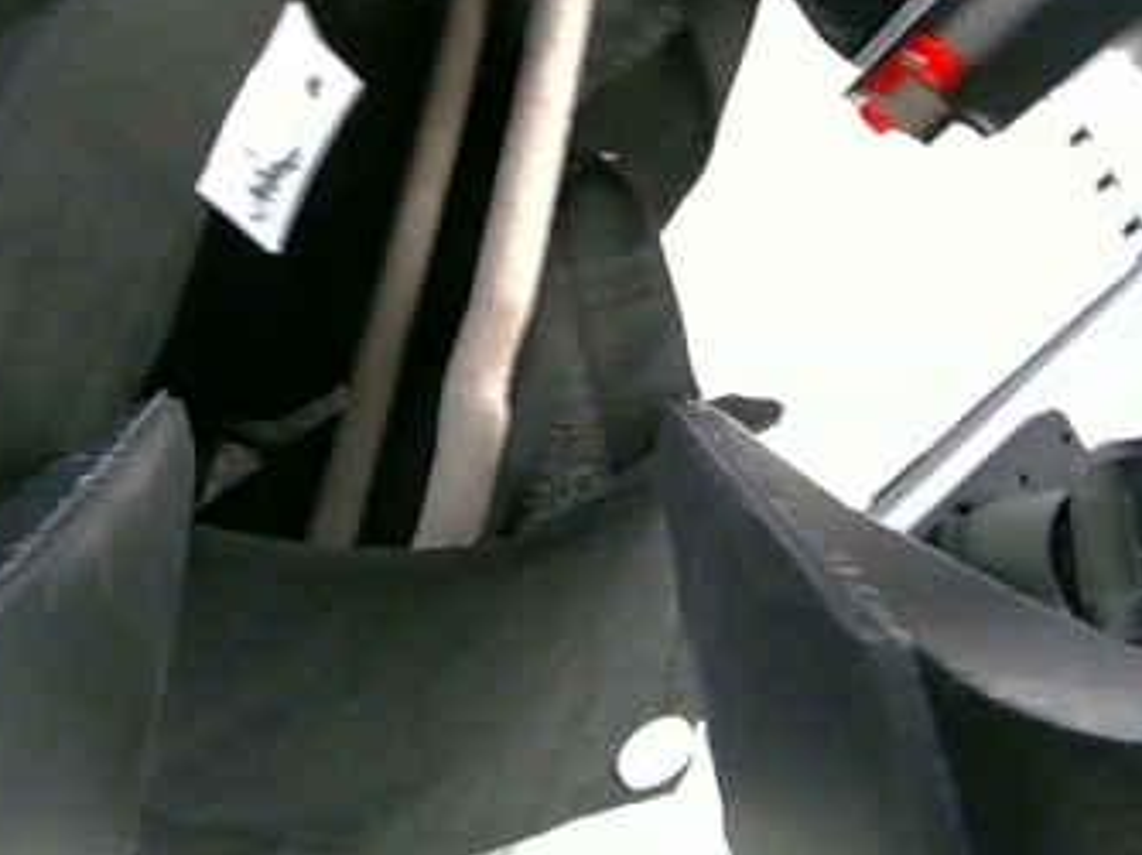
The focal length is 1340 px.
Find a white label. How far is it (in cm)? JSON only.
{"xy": [275, 121], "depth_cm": 19.8}
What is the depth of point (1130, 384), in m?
0.685
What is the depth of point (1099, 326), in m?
0.688
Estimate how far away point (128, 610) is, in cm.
11.9
